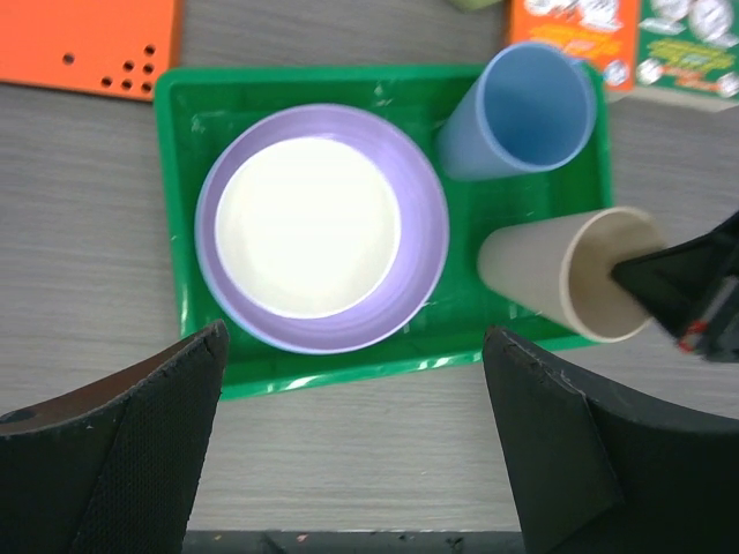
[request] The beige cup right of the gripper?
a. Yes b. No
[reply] a
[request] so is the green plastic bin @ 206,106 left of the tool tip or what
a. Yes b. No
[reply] a
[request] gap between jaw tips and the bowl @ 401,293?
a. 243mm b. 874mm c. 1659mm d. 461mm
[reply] a
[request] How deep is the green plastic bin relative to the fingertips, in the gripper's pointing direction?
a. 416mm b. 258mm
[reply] b
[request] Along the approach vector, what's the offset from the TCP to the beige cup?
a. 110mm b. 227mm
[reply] a
